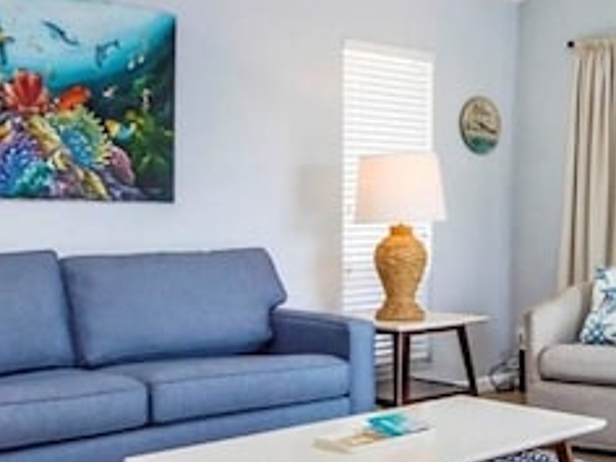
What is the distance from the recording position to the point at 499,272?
6.21 metres

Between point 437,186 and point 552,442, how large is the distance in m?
2.25

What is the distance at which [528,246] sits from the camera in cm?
614

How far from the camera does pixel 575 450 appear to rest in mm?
4423

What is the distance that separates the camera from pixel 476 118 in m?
6.02

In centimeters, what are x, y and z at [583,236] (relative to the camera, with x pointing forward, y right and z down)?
(565, 166, 3)

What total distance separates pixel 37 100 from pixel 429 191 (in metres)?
1.82

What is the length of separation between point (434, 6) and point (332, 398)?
2.73 m

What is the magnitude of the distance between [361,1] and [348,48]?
0.29 meters

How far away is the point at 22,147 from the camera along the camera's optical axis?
4.45 metres

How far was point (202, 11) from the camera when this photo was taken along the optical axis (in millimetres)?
4995

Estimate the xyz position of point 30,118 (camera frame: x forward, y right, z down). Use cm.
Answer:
(446, -114, -48)

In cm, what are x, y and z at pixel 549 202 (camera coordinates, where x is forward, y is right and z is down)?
(601, 154, -19)

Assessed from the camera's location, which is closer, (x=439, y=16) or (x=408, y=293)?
(x=408, y=293)

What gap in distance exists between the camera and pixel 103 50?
4.64 meters

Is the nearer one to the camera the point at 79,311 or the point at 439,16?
the point at 79,311

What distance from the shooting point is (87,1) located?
4.60 metres

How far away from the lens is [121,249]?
4.75 m

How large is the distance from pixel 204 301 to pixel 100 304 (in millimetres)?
472

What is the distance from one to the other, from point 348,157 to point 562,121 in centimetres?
144
